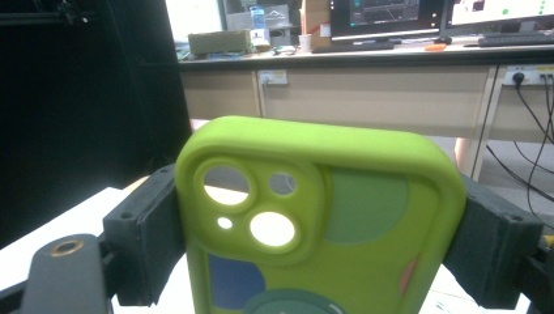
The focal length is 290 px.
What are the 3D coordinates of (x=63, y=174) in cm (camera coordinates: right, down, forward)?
(-91.7, 7.6, 121.0)

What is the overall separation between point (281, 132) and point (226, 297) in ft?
0.193

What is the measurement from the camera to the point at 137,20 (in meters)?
1.297

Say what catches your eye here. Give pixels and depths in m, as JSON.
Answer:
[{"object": "case", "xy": [366, 262], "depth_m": 0.083}]

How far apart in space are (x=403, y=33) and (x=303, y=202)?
1.826m

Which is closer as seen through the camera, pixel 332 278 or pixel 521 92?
pixel 332 278

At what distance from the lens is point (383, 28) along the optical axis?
5.338 feet

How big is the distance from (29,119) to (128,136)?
0.490 metres

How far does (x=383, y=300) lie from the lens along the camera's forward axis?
8.7 centimetres

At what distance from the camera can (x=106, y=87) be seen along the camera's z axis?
4.613 feet

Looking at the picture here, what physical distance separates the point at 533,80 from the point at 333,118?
0.877m

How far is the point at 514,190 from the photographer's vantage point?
151.1 cm

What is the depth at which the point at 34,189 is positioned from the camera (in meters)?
1.093

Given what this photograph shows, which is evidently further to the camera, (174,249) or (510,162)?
(510,162)

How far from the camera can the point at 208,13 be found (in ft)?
10.437

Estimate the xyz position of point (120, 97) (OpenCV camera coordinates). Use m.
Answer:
(-0.800, -0.305, 1.449)

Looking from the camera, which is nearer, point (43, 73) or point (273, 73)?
point (43, 73)

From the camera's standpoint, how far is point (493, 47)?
1.146 meters
